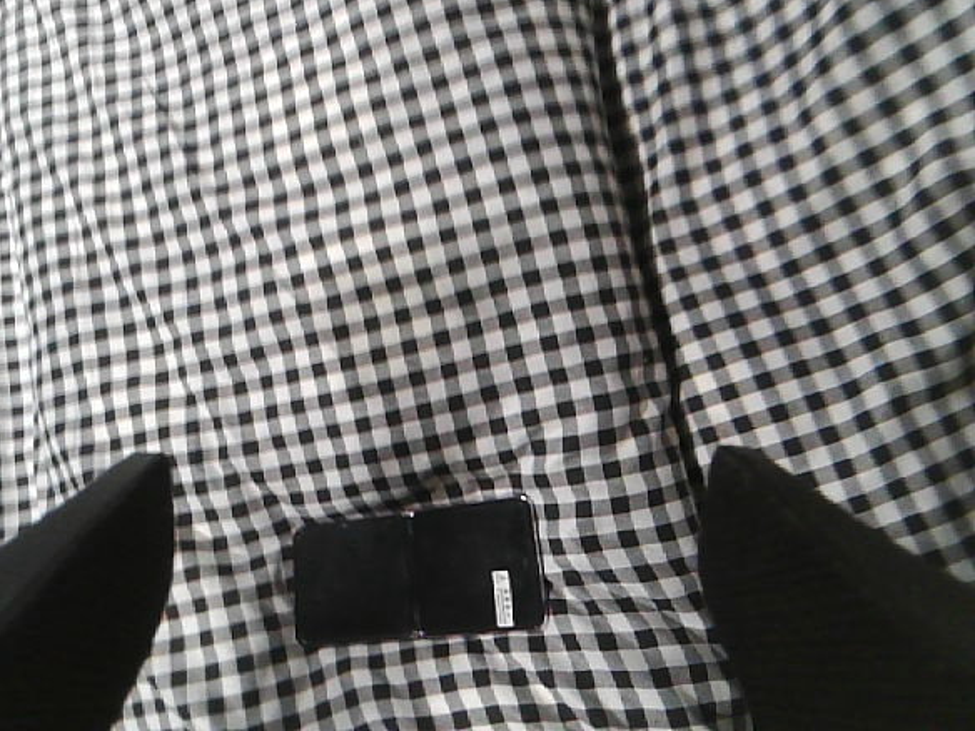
claw tip to the phone seen at (419,574) distance: 43.0 centimetres.
